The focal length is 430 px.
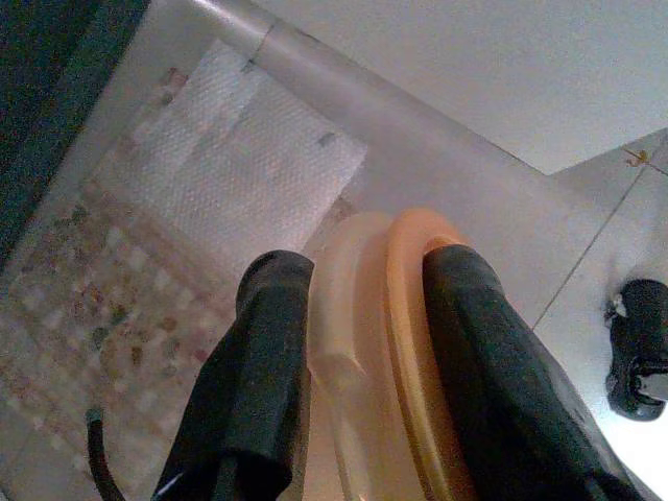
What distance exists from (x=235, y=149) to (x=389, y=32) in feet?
0.924

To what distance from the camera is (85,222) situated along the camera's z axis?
670mm

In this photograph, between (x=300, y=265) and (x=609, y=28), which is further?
(x=609, y=28)

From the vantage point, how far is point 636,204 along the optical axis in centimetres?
57.2

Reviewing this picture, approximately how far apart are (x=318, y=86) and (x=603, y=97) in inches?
15.20

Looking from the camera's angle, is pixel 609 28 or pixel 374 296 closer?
pixel 374 296

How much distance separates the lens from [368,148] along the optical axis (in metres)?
0.608

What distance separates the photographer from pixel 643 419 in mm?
546

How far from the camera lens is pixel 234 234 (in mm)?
629

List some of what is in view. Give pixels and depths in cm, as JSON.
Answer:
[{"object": "orange container", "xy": [411, 344], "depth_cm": 6.7}]

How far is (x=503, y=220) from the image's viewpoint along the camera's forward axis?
1.942 feet

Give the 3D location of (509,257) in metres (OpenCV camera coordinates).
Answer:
(0.245, 0.008, 0.591)

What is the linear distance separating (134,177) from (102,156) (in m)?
0.067

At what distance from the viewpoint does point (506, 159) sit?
59.1cm

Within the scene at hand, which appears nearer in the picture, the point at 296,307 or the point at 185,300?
the point at 296,307

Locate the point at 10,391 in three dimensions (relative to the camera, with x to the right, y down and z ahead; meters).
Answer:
(-0.540, 0.233, 0.692)

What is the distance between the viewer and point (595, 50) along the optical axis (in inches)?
11.80

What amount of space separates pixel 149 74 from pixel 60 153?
191 millimetres
